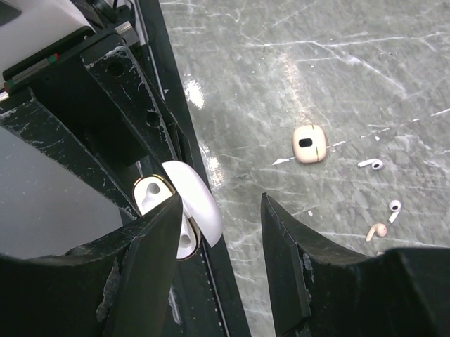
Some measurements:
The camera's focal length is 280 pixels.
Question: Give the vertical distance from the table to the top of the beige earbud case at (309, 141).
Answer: Its top is 0.024m up.

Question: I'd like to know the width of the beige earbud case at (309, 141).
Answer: That'd be about 0.045m.

